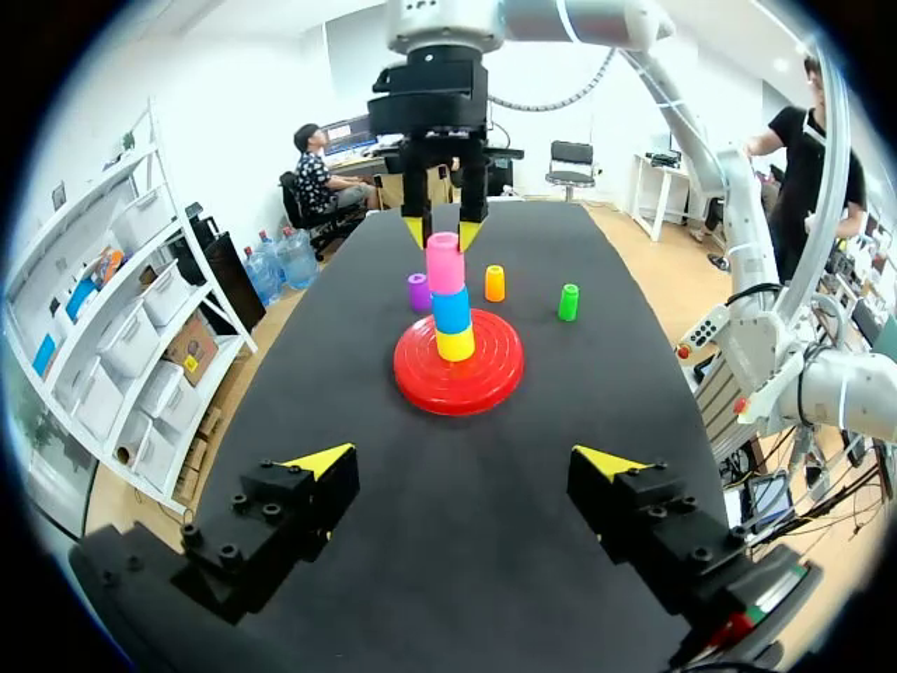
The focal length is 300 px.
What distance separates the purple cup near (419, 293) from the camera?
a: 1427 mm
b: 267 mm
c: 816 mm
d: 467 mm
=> d
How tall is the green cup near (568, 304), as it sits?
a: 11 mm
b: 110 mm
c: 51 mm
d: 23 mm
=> c
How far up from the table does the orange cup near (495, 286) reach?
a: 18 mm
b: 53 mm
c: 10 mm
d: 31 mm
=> b
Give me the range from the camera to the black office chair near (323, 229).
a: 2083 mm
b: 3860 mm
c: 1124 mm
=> a
